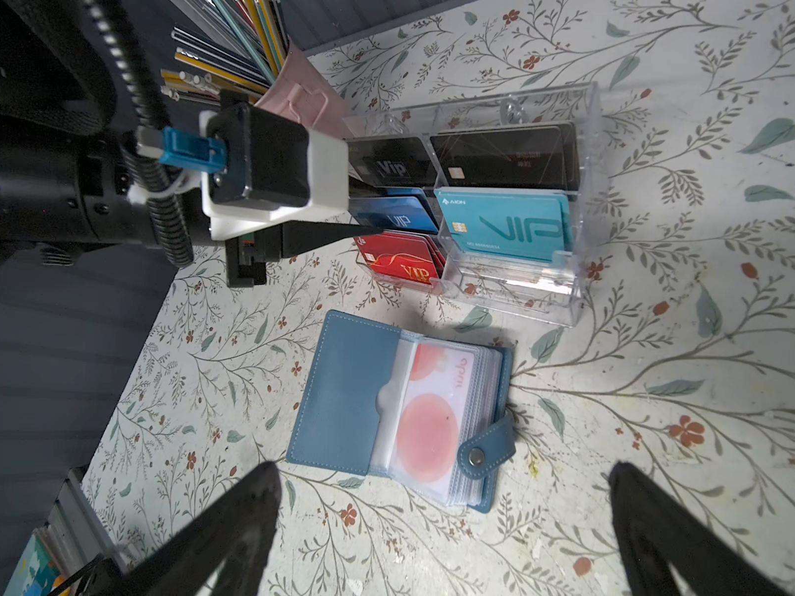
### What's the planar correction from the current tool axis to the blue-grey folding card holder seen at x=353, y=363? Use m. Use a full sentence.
In gripper coordinates, pointing the fingers straight at the blue-grey folding card holder seen at x=353, y=363 calls for a shift of 0.069 meters to the left and 0.073 meters down.

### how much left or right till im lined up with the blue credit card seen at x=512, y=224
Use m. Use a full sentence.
To line the gripper up with the blue credit card seen at x=512, y=224, it needs to move 0.044 meters to the right.

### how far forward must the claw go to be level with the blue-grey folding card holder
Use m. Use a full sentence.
The gripper's remaining advance to be level with the blue-grey folding card holder is 0.143 meters.

